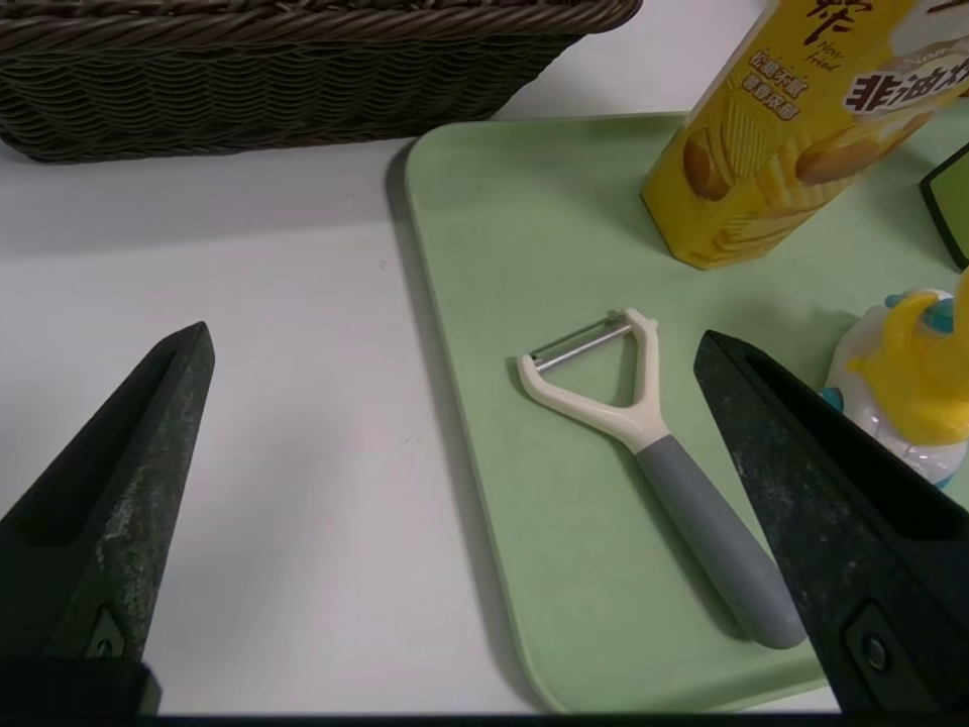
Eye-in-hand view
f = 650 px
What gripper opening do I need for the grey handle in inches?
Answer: 0.9 inches
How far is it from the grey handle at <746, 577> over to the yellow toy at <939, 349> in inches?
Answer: 4.3 inches
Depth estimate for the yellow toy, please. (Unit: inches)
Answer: 9.3 inches
